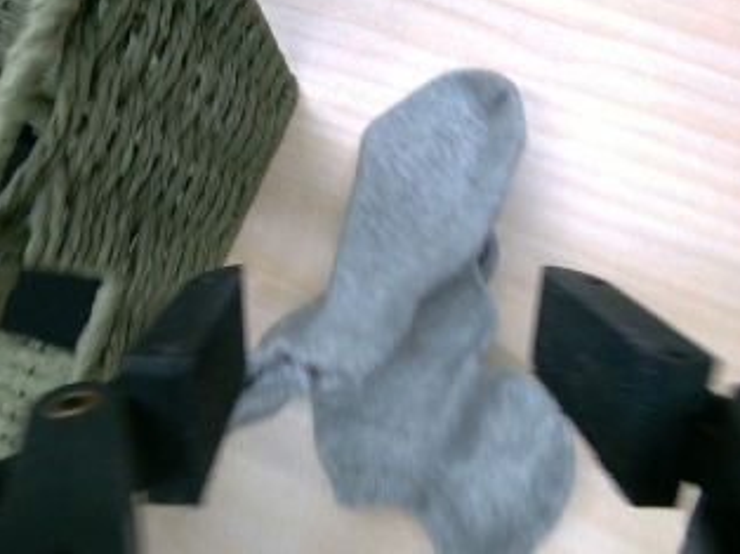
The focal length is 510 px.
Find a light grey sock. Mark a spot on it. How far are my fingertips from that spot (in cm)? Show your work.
Where the fingertips would meet: pixel (386, 300), depth ≈ 11.2 cm
Light grey sock: pixel (441, 144), depth ≈ 18.1 cm
Ahead = object depth - fingertip depth = 18.1 - 11.2 = 6.9 cm
Right of the fingertips ≈ 2.5 cm
Down from the fingertips ≈ -5.1 cm
Distance = √(ahead² + right² + down²) = √(6.9² + 2.5² + (-5.1)²) = 8.9 cm
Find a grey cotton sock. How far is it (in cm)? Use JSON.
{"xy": [444, 437], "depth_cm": 18.2}
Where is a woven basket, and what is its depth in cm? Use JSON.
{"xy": [147, 74], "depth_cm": 11.5}
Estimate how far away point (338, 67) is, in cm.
20.2
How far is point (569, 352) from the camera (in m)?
0.09
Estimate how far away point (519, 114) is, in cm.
17.8
